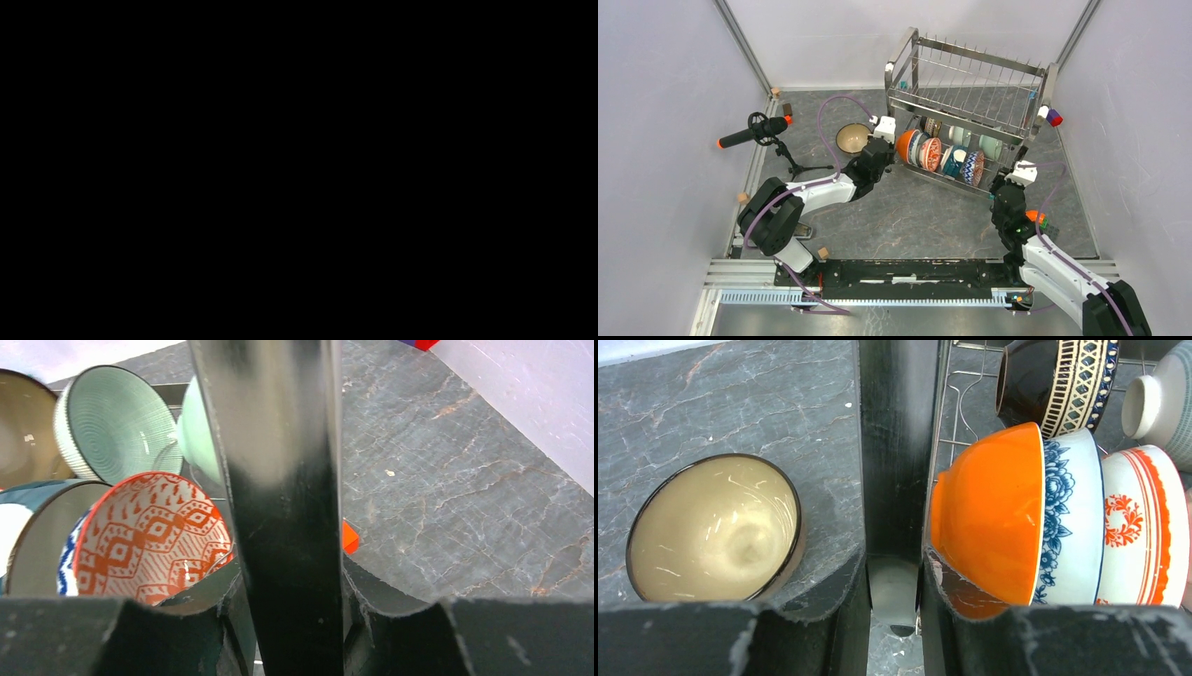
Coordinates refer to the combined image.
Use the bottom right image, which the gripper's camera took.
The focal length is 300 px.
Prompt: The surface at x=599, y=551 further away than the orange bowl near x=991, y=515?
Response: Yes

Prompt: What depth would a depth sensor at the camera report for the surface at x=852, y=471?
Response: The surface at x=852, y=471 sits about 31.3 centimetres away.

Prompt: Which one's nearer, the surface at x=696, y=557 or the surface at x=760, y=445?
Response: the surface at x=696, y=557

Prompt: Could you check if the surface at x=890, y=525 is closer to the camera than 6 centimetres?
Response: No

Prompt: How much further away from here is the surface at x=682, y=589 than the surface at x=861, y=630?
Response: 13.4 centimetres more distance.

